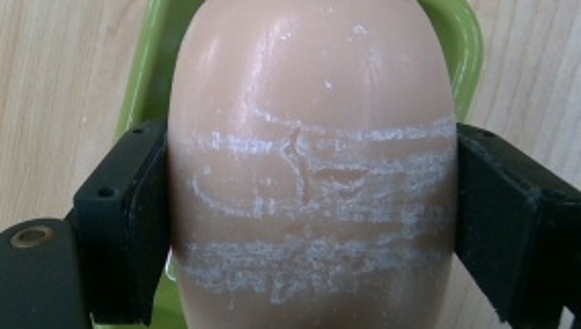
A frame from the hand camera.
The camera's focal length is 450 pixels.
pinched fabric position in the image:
Pinched fabric not found.
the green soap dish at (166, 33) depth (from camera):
4.7 in.
